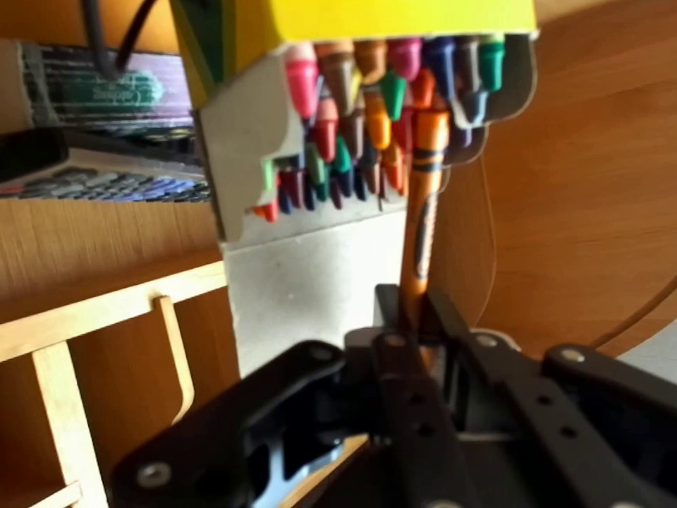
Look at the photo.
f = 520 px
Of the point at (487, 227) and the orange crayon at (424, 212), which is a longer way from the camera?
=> point at (487, 227)
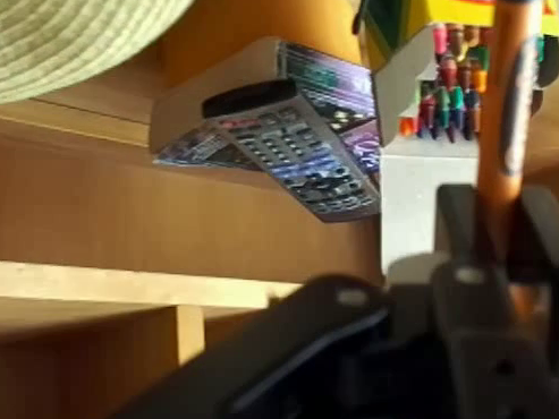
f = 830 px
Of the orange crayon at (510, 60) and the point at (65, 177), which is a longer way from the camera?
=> point at (65, 177)
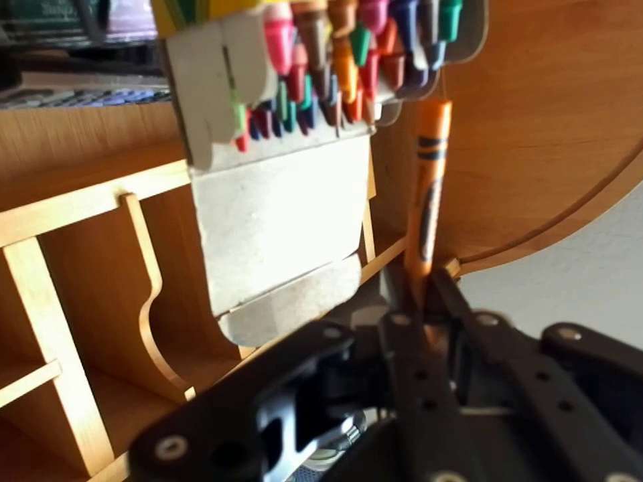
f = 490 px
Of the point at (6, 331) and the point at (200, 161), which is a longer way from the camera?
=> point at (6, 331)
